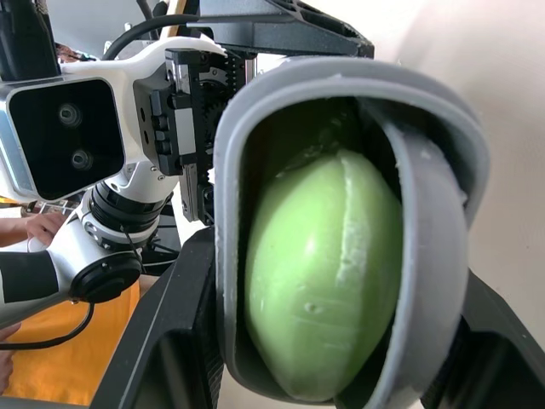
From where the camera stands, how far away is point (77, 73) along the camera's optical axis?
0.431ft

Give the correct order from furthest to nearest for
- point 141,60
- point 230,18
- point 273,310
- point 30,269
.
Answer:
point 30,269, point 141,60, point 230,18, point 273,310

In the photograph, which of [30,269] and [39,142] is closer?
[39,142]

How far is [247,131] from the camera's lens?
5.6cm

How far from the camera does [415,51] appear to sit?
6.20 inches

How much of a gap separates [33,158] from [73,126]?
1.8cm

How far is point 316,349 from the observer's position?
5.6cm

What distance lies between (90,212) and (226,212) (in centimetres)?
27.8

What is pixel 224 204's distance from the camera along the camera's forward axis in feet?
0.19

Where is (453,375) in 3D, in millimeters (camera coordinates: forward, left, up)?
(64, -35, -33)

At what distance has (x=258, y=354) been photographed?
0.215 feet

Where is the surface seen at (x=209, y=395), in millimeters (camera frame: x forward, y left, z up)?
(62, 12, -36)

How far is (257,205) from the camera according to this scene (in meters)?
0.06

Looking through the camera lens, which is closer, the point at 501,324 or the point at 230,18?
the point at 501,324

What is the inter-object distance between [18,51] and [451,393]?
0.534 ft

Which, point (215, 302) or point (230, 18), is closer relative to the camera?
point (215, 302)

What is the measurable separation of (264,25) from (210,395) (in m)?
0.09

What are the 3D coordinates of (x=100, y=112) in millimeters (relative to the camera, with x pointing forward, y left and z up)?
(132, 69, 38)

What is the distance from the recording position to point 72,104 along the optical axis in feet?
0.41

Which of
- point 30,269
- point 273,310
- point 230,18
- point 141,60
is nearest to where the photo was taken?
point 273,310

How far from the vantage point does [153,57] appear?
0.15 m

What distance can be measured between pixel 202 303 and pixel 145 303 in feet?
0.04
